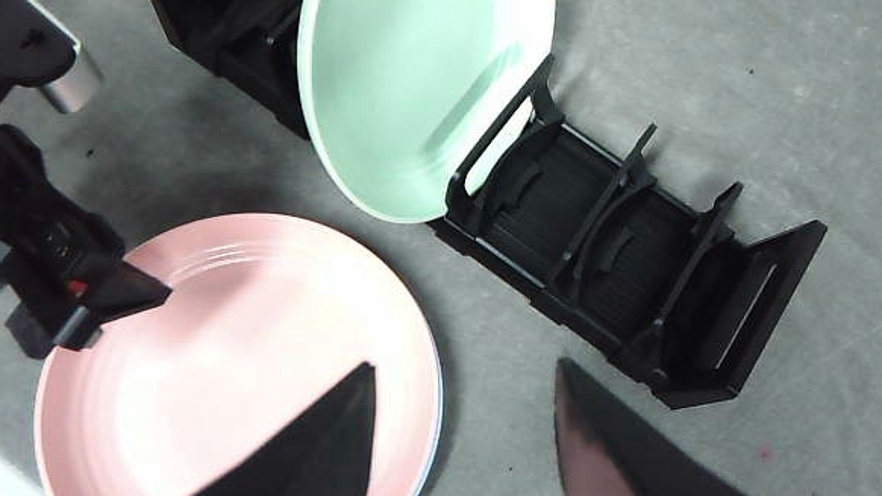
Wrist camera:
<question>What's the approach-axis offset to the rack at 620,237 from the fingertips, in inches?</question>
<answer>Something like 11.9 inches.</answer>
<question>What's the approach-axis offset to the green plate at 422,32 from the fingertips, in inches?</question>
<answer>Something like 11.7 inches.</answer>
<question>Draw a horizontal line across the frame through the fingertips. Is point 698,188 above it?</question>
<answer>Yes.</answer>
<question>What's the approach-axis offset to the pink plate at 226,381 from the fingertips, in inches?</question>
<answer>Something like 8.8 inches.</answer>
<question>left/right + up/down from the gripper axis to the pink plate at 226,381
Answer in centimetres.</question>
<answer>In the gripper's frame, pointing the fingers straight at the pink plate at 226,381 calls for a shift of 13.4 centimetres to the left and 15.3 centimetres down.</answer>
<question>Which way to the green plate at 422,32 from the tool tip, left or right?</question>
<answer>Left, judging by the image.</answer>
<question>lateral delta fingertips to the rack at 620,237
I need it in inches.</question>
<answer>Close to 4.0 inches to the right.</answer>
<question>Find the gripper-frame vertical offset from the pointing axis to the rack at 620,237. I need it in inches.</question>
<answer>In the gripper's own frame, the vertical correction needed to align with the rack at 620,237 is 3.9 inches down.</answer>
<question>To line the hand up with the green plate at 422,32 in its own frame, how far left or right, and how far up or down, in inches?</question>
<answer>Go 0.9 inches to the left and 1.2 inches up.</answer>
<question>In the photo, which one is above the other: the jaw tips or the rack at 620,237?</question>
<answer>The rack at 620,237 appears above the jaw tips in the photo.</answer>
